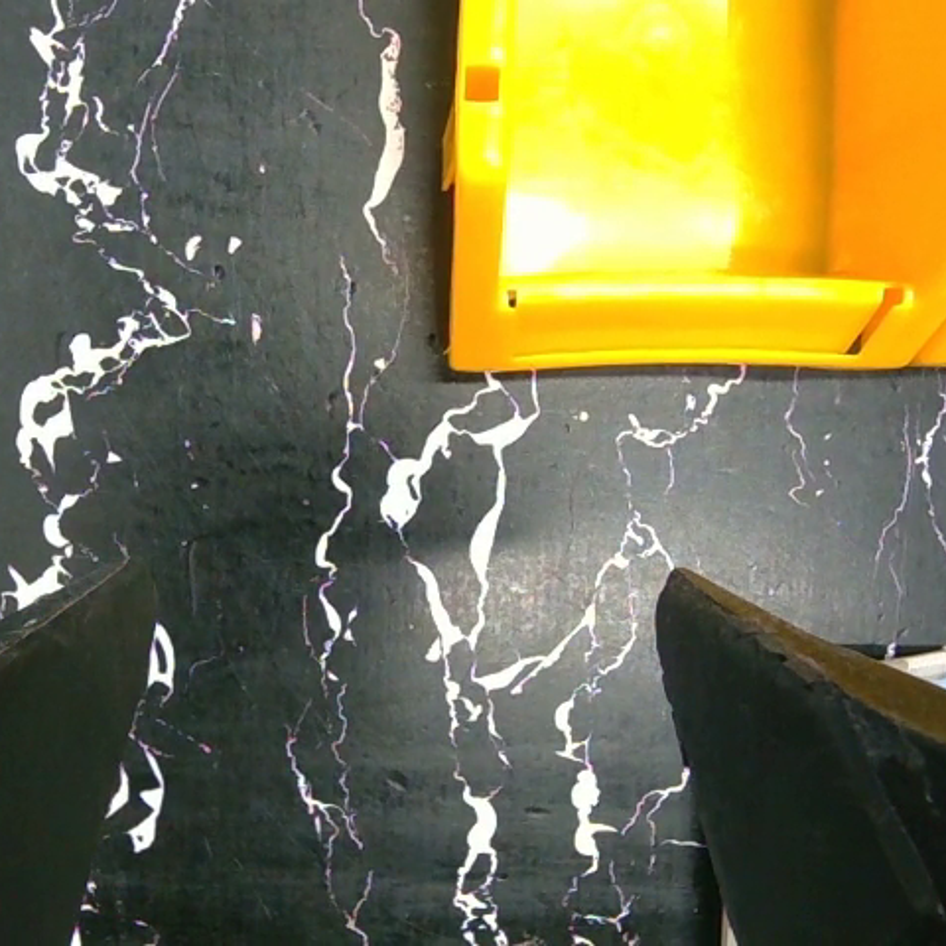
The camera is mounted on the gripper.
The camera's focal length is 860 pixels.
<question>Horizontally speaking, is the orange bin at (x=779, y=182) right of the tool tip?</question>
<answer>Yes</answer>
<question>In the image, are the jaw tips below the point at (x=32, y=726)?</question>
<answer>No.</answer>
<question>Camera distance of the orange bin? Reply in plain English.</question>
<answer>23.8 centimeters, roughly.</answer>
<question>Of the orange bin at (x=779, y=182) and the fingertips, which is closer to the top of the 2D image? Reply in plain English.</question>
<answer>The orange bin at (x=779, y=182) is closer to the top edge than the fingertips.</answer>
